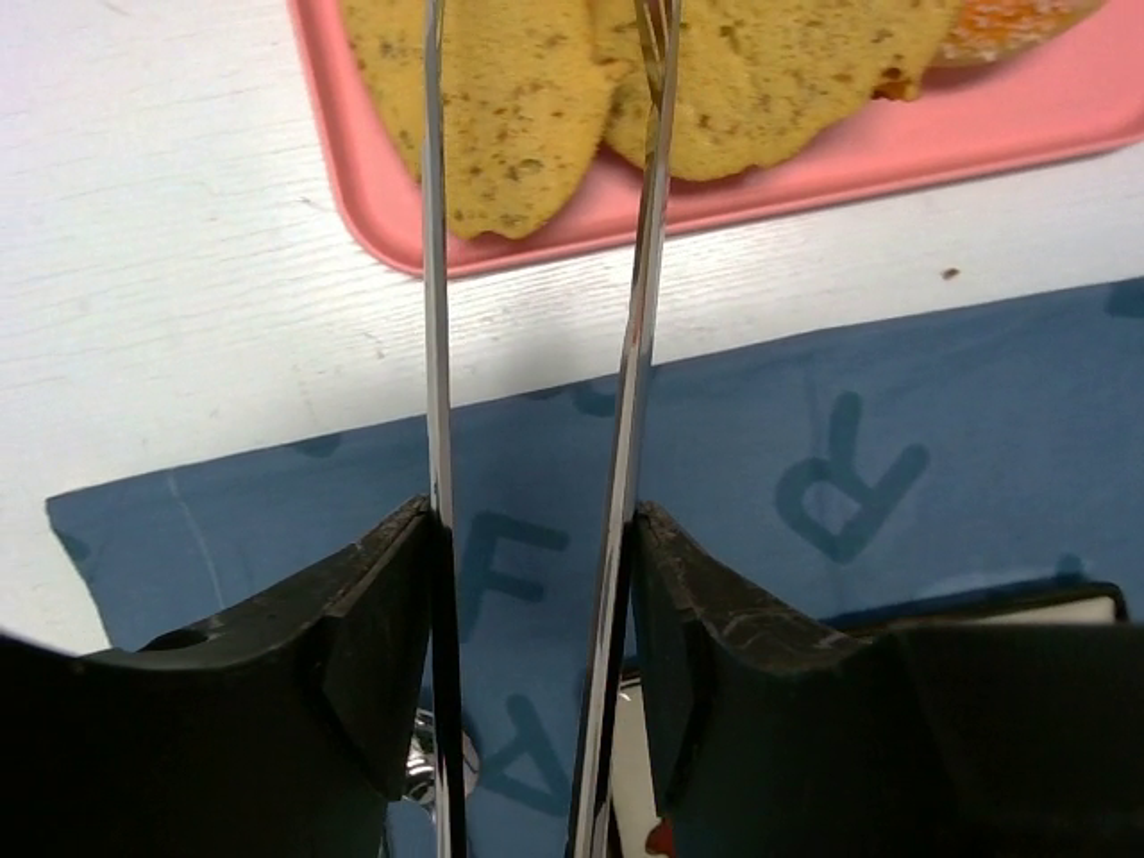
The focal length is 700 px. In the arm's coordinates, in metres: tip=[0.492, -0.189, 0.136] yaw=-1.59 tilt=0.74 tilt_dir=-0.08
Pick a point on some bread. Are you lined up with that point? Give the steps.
Bread: pixel (526, 90)
Spot straight below the gripper: (531, 436)
Offset right in the image ≈ -0.001 m
Offset up in the image ≈ 0.110 m
Image right, in the arm's axes = (cos(yaw), sin(yaw)) = (cos(-1.59), sin(-1.59)) = (-0.019, -1.000)
Image up, in the arm's axes = (-sin(yaw), cos(yaw)) = (1.000, -0.019)
Move = offset right × image right + offset up × image up = -0.001 × (-0.019, -1.000) + 0.110 × (1.000, -0.019) = (0.110, -0.001) m
New position = tip + move = (0.492, -0.189) + (0.110, -0.001) = (0.602, -0.190) m
Length of the move = √(0.110² + (-0.001)²) = 0.110 m
Lined up (within 0.02 m)? 0.110 ≥ 0.02, so no
